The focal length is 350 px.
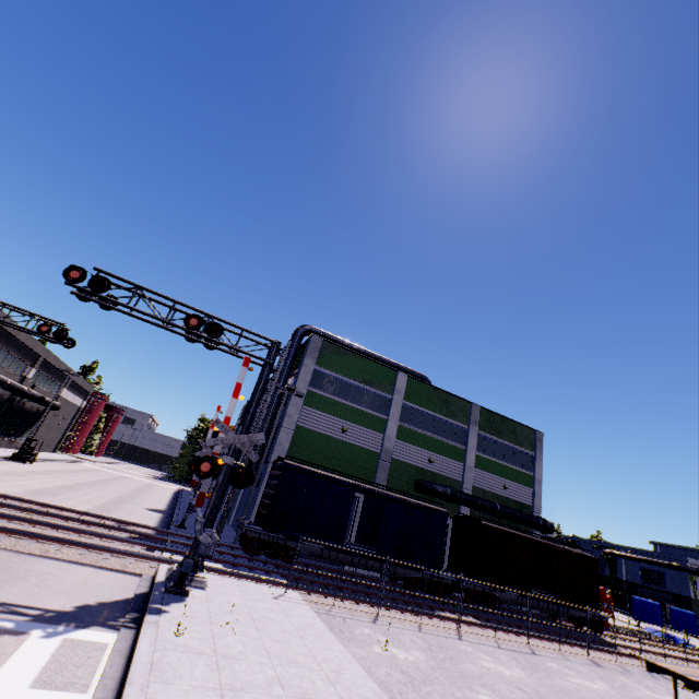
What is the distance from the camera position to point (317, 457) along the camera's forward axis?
25.0m

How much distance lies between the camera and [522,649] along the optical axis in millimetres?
15805

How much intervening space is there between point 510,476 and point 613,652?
1310 cm

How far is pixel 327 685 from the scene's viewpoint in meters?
7.46

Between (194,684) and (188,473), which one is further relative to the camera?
(188,473)

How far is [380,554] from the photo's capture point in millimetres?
19688

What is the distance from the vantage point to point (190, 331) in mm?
13602

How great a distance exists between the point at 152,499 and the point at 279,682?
105ft

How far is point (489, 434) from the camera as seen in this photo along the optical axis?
32.0m

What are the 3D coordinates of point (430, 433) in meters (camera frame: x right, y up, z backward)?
(6.85, -7.04, -29.44)

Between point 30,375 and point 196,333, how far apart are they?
122 feet

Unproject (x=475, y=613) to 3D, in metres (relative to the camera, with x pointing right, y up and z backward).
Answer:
(6.96, -14.55, -19.28)

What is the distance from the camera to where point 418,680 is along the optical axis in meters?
10.2

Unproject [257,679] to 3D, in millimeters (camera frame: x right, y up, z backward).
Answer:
(-1826, -6536, -6914)

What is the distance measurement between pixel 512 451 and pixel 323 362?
20.0 meters

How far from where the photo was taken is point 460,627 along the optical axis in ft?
51.5

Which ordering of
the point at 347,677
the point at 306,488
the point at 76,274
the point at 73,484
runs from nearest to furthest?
the point at 347,677, the point at 76,274, the point at 306,488, the point at 73,484

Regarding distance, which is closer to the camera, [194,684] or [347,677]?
[194,684]

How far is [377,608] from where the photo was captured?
15070 millimetres

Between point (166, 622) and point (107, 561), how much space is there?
5.17 metres

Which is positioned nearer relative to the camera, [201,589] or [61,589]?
[61,589]

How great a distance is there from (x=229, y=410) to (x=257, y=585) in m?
6.98

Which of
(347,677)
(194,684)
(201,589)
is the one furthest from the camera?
(201,589)
